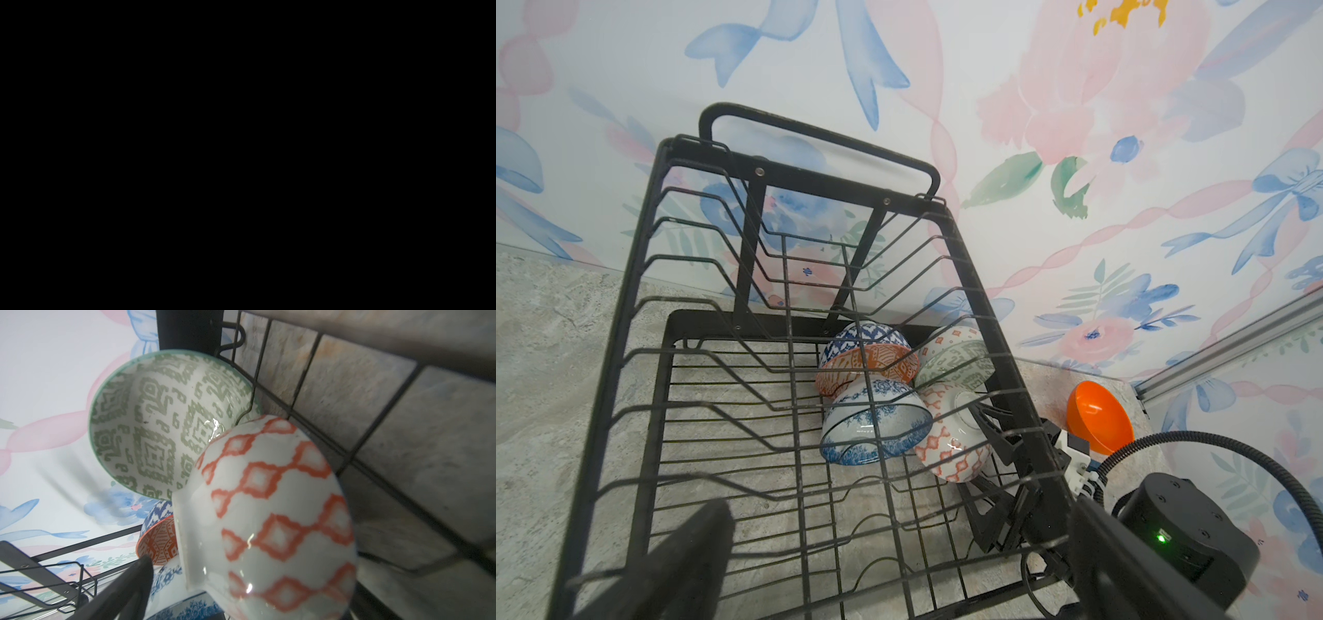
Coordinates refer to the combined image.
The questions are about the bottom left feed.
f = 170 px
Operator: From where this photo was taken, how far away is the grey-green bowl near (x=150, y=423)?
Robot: 13.2 centimetres
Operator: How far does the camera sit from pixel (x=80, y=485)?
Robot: 26.0 centimetres
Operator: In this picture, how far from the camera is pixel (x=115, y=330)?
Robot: 15.0 centimetres
